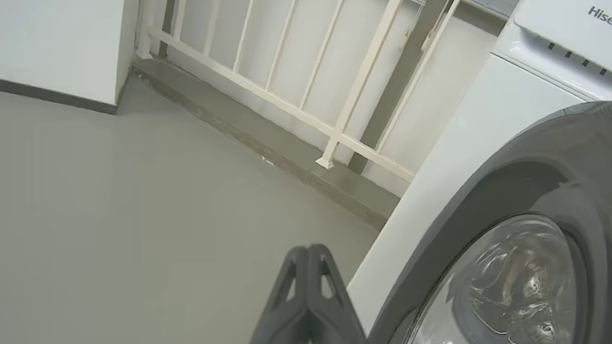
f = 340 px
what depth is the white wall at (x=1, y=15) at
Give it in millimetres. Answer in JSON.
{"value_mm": 1028}
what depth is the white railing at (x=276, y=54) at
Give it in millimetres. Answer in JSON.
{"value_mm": 1270}
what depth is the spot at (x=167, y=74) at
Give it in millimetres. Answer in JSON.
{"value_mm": 1477}
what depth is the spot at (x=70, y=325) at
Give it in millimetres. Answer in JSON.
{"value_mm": 603}
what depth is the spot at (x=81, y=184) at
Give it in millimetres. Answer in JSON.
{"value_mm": 908}
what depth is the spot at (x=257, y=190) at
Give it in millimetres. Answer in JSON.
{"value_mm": 1176}
